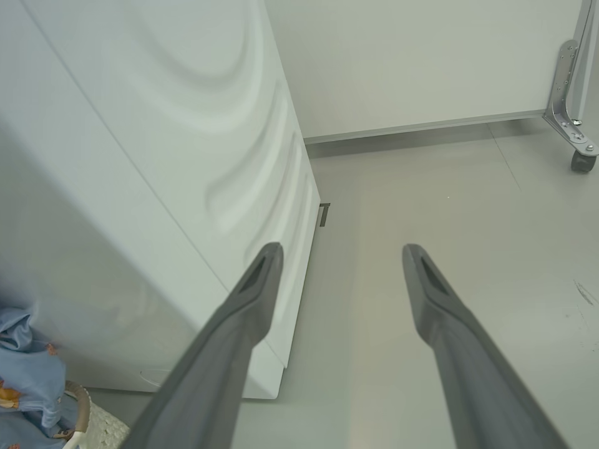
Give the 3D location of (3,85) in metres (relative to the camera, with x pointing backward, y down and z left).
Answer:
(-0.152, -0.067, 0.142)

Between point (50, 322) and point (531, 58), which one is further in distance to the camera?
point (531, 58)

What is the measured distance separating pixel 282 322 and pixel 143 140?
315 mm

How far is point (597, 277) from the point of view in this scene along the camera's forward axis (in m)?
0.43

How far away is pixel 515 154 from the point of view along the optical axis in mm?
696

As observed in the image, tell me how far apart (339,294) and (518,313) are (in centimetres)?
28.2

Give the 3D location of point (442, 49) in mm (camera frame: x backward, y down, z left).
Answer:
(-625, -377, -306)

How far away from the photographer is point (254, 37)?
0.43m

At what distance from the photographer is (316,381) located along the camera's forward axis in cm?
44.6

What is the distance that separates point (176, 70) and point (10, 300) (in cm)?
26.2

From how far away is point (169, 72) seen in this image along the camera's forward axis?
26.4 centimetres

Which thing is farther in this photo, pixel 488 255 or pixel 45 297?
pixel 488 255

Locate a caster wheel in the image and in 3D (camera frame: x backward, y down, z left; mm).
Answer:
(584,158), at (-573, -137, -592)

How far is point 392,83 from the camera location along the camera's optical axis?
2.261ft

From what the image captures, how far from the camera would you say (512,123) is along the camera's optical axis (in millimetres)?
793

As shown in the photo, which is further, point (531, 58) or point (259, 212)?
point (531, 58)

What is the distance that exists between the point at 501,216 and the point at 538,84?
34.4 cm

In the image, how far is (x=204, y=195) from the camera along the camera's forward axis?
0.30 meters
